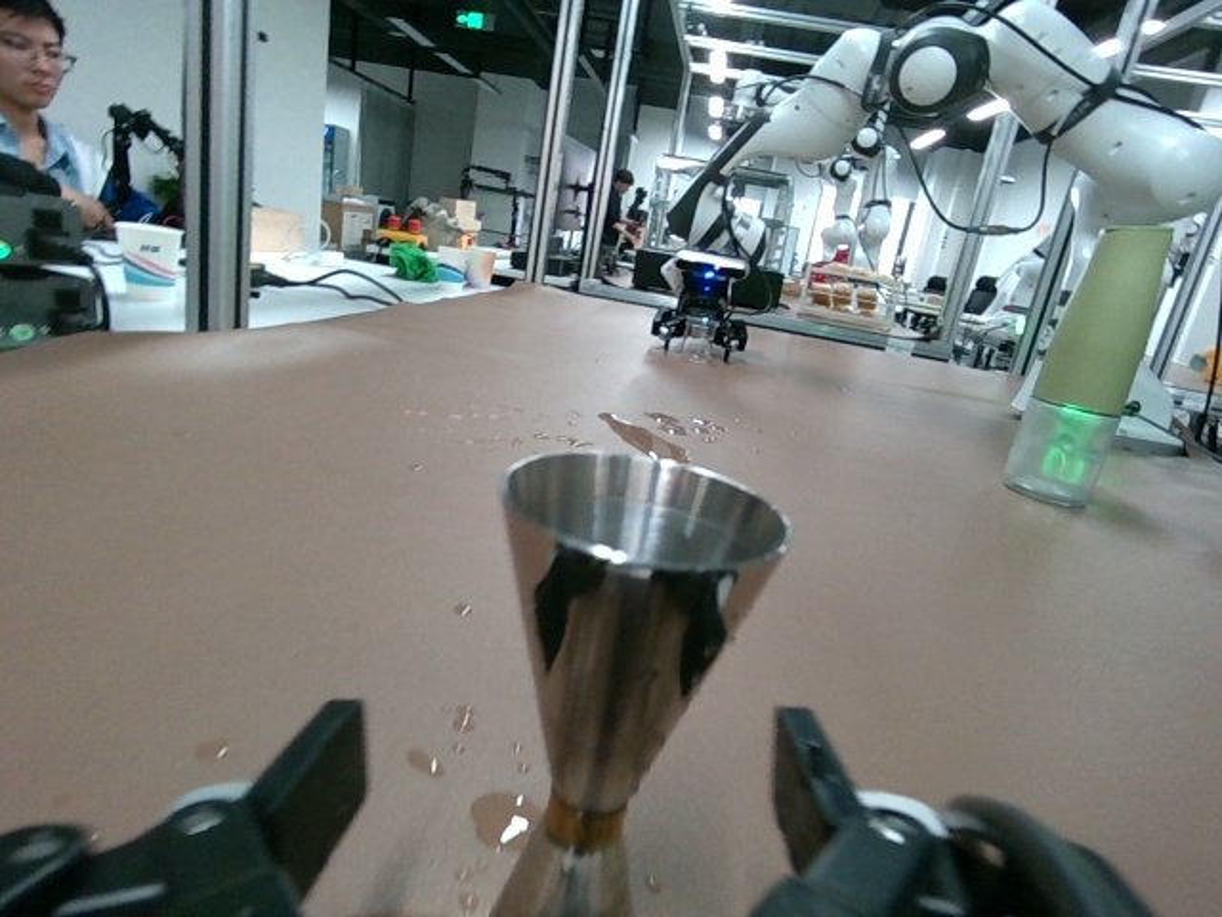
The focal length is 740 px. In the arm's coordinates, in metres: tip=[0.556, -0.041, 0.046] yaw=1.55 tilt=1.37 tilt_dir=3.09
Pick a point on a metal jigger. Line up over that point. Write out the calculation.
Metal jigger: pixel (604, 583)
Where the gripper would land: below the image
Offset right in the image: about 0.001 m
Offset up in the image: about -0.041 m (measured parallel to the ground, though from here the point appears above the landing spot)
Image right, in the arm's axes = (cos(yaw), sin(yaw)) = (cos(1.55), sin(1.55)) = (0.021, 1.000)
Image up, in the arm's axes = (-sin(yaw), cos(yaw)) = (-1.000, 0.021)
Move = offset right * image right + offset up * image up = 0.001 * (0.021, 1.000) + (-0.041) * (-1.000, 0.021) = (0.041, 0.000) m
New position = tip + move = (0.556, -0.041) + (0.041, 0.000) = (0.597, -0.041) m
Length of the move = sqrt(0.041^2 + 0.000^2) = 0.041 m
Lined up before moving (within 0.02 m)? 0.041 >= 0.02, so no
